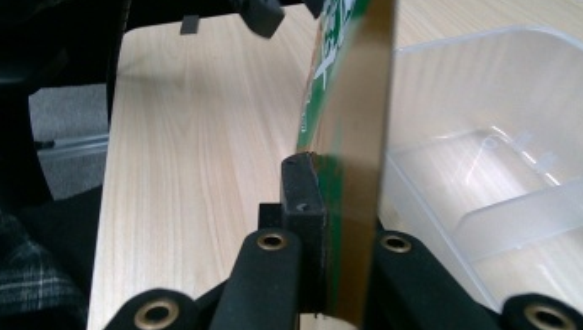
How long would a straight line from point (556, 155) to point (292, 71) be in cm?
24.4 cm
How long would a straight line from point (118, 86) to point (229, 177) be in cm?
18.1 cm
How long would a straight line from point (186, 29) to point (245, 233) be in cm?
30.8 cm
